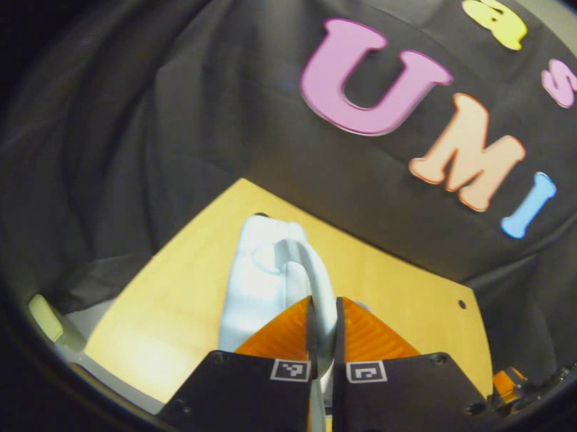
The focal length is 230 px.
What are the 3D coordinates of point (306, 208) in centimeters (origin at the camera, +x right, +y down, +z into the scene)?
(5.7, -2.6, 73.5)

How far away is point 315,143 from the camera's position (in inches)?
22.56

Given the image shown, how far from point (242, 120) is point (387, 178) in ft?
1.487

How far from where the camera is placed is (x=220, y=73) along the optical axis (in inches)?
20.40

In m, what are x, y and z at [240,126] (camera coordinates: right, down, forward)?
(-0.149, -0.292, 0.611)

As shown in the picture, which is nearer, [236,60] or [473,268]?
[236,60]

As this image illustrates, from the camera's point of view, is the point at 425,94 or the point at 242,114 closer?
the point at 425,94

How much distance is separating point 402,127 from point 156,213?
968mm

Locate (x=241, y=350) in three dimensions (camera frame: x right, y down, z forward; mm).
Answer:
(-23, 65, 81)

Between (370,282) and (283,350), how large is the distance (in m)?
0.598

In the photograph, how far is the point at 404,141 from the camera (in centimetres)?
48.9

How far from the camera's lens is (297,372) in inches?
2.40

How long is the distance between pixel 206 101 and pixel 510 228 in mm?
1104

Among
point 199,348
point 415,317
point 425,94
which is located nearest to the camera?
point 199,348

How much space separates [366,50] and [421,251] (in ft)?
2.362

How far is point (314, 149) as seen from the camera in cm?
58.8

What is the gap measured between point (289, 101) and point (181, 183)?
1.701ft

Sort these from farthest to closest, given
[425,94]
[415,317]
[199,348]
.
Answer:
[415,317] → [425,94] → [199,348]

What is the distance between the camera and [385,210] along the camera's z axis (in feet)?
2.074

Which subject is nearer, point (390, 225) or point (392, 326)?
point (392, 326)

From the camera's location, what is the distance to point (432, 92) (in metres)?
0.388

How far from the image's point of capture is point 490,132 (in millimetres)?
382

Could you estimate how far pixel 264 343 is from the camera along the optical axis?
8.7 centimetres
